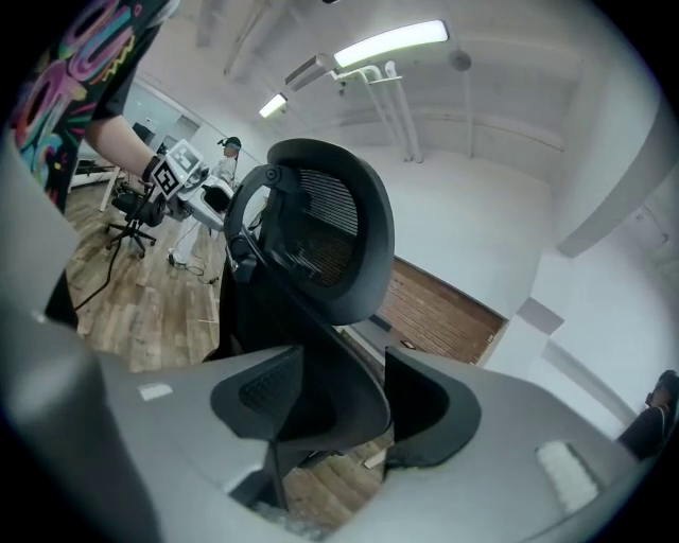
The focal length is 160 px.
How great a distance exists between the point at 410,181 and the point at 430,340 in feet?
5.843

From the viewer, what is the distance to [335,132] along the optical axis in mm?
2412

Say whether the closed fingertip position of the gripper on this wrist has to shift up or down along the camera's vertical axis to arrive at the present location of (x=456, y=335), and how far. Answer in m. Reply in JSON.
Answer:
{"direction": "down", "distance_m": 0.541}

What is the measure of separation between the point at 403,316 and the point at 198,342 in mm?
1746

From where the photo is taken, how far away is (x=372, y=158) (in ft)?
7.074

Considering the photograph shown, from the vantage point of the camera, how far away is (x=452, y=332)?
1212 mm

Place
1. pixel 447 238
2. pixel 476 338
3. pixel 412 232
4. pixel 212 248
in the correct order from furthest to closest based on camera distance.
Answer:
pixel 212 248 > pixel 412 232 > pixel 447 238 > pixel 476 338

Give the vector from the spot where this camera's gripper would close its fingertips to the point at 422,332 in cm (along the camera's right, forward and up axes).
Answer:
(77.7, 125.2, -54.6)

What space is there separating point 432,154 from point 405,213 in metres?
0.963

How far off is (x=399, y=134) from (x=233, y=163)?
75.95 inches

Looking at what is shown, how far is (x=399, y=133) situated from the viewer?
1.550 metres

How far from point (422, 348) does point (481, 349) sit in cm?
52.8

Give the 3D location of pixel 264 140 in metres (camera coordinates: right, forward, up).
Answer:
(-1.995, 3.315, 3.369)

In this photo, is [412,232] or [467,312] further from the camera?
[412,232]

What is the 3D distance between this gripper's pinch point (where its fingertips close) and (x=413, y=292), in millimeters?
1582

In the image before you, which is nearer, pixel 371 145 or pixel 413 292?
pixel 413 292

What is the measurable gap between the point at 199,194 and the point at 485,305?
1767 millimetres

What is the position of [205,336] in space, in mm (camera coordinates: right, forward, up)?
(-1004, 929, -504)

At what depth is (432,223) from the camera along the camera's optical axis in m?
1.484

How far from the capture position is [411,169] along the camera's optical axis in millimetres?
1759

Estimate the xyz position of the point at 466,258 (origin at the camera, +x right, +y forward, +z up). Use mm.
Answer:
(1134, 1237, 96)

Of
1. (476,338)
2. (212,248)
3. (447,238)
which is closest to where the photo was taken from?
(476,338)

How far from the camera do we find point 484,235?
3.855 ft

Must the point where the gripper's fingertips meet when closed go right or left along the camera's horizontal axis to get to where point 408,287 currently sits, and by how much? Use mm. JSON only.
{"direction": "right", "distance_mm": 689}

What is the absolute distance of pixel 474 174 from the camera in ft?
4.293

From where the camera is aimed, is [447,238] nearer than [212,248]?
Yes

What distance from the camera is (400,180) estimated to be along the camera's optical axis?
180.6 centimetres
